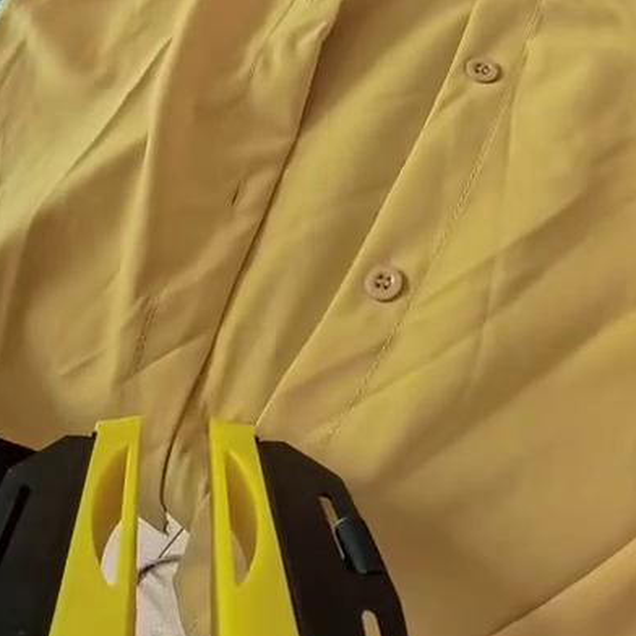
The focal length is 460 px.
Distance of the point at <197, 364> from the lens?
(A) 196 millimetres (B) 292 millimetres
A
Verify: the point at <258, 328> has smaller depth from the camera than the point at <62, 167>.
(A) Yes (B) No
A
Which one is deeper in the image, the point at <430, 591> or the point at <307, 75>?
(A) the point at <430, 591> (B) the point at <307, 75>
B
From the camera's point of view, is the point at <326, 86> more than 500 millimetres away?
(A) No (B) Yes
A
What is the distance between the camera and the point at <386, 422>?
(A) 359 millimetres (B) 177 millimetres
B
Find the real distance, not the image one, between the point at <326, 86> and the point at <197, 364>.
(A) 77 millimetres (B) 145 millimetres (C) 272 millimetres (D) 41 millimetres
B
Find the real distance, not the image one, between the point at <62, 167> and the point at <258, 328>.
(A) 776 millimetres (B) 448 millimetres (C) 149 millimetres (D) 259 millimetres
C
